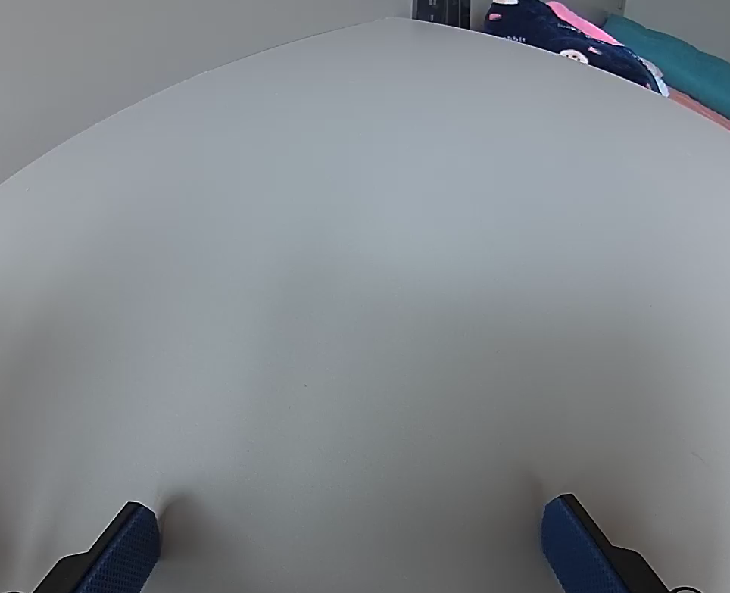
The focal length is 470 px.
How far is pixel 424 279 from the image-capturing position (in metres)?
0.167

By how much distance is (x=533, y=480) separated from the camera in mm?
112

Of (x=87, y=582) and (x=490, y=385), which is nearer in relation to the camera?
(x=87, y=582)

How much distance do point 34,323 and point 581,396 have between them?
20.4cm

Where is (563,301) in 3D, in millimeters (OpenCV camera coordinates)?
(73, 0, 161)

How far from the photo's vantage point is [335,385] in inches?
5.26

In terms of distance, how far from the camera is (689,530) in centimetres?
9.8

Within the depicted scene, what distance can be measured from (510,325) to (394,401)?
51 mm

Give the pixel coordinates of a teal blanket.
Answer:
[728, 85]

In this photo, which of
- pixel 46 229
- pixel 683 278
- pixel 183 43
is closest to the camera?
pixel 683 278

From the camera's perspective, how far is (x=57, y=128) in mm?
286

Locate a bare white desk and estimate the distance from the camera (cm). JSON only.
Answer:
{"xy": [350, 207], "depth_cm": 20.0}

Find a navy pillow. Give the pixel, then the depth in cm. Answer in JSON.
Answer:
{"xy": [562, 40], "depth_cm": 59.7}

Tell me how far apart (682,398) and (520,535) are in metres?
0.082

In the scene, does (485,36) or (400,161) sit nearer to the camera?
(400,161)

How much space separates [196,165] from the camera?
0.235 m

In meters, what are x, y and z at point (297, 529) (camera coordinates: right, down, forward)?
(-0.016, 0.056, 0.102)

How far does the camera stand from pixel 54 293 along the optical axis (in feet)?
0.545

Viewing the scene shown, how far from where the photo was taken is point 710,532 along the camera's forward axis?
96 millimetres

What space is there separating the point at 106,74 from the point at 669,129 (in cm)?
46.3
